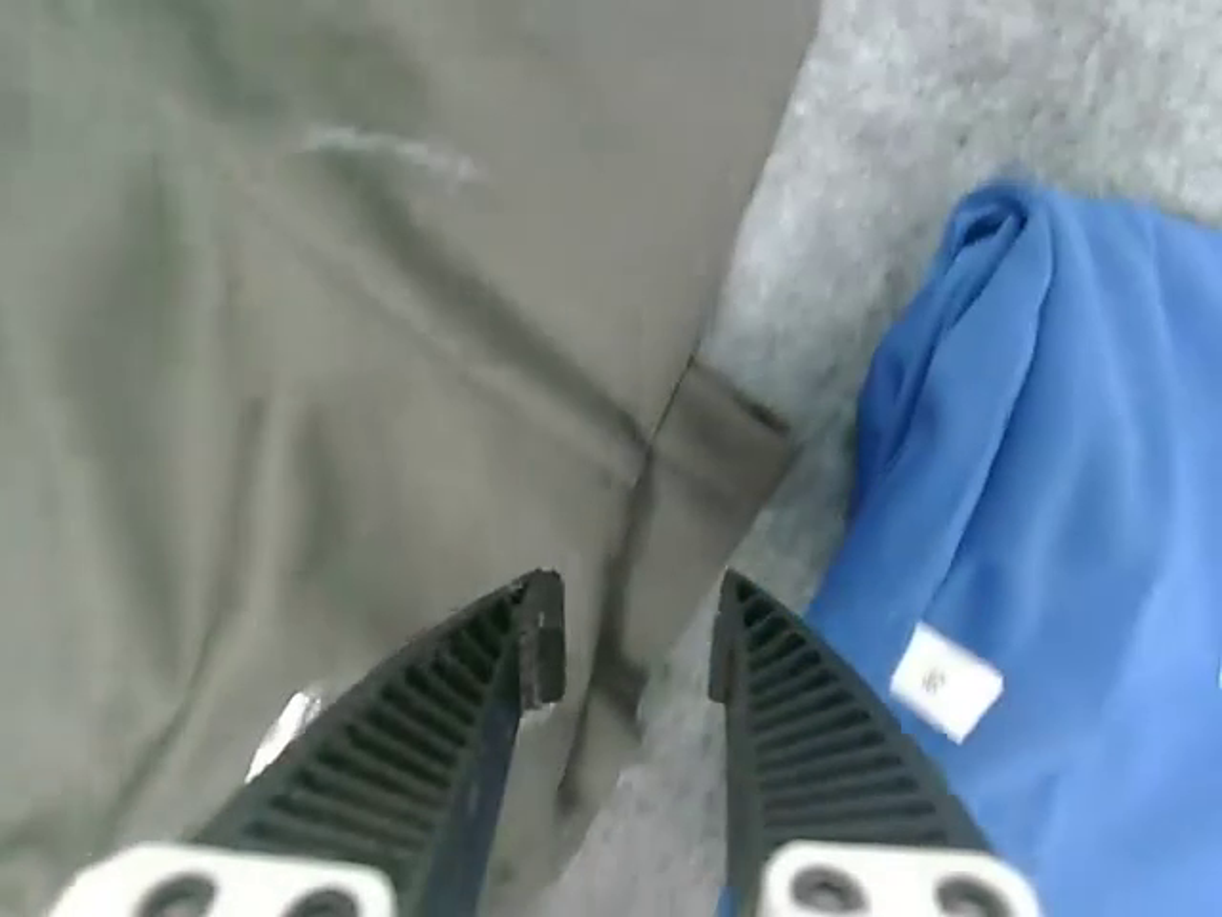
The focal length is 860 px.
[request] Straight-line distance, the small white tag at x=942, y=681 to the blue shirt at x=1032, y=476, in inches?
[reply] 1.6
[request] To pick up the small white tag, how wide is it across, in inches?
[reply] 0.7
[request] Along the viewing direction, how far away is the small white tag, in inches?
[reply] 6.3
